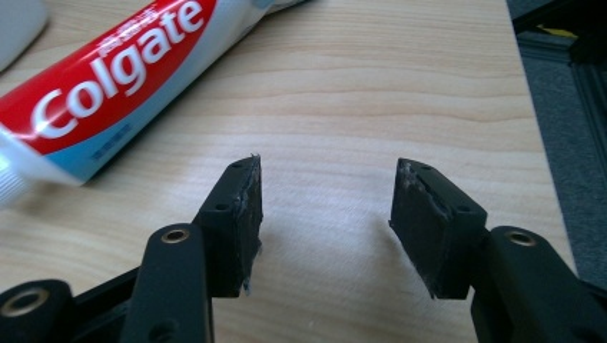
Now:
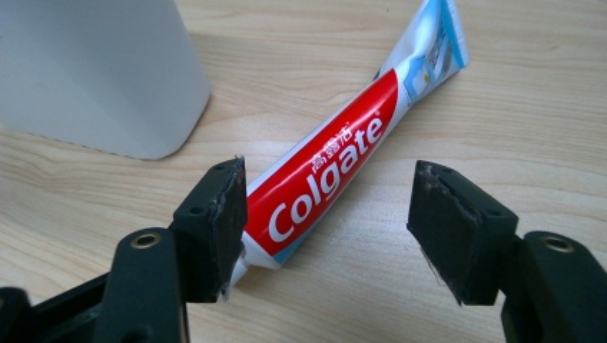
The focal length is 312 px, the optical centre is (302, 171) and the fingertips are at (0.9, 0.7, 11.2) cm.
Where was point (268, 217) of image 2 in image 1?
[34, 107]
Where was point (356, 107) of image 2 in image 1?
out of view
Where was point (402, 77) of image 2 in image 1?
out of view
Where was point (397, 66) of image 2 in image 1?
out of view
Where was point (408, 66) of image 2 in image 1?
out of view
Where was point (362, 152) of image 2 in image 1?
[176, 40]
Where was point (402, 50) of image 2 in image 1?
out of view
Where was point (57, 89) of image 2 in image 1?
out of view
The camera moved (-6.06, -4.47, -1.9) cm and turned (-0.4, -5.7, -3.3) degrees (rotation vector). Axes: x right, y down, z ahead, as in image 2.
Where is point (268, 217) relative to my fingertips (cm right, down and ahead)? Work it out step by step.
In image 1: (34, 107)
Lens distortion: small
Without the rotation = (34, 107) rotated by (0.4, 5.7, 3.3) degrees = (87, 96)
Disparity in x = 87 - 268 = -181 px
Pixels from centre = 87 - 302 = -215 px
Depth = (focal length × move right - pixels from centre × move ahead) / disparity = (312 × (-6.06) - (-215) × (-1.9)) / (-181) = (-1890.72 - 408.5) / (-181) = -2299.22 / (-181) = 12.7 cm
Right of the camera = (x - centre x) × depth / focal length = (268 - 302) × 12.7 / 312 = -1.4 cm
Down from the camera = (y - centre y) × depth / focal length = (217 - 171) × 12.7 / 312 = 1.9 cm
Offset = (right, down, depth) - fingertips = (-1.4, 1.9, 12.7) - (0.9, 0.7, 11.2) = (-2.3, 1.2, 1.5) cm
Between the fingers? maybe
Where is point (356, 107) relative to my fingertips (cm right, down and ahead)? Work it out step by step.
In image 1: out of view, so can't triangulate
Estimated depth ≈ 14.5 cm
Right of the camera = (x - centre x) × depth / focal length = (356 - 302) × 14.5 / 312 = 2.5 cm
Down from the camera = (y - centre y) × depth / focal length = (107 - 171) × 14.5 / 312 = -3.0 cm
Offset = (right, down, depth) - fingertips = (2.5, -3.0, 14.5) - (0.9, 0.7, 11.2) = (1.6, -3.7, 3.3) cm
Between the fingers? no
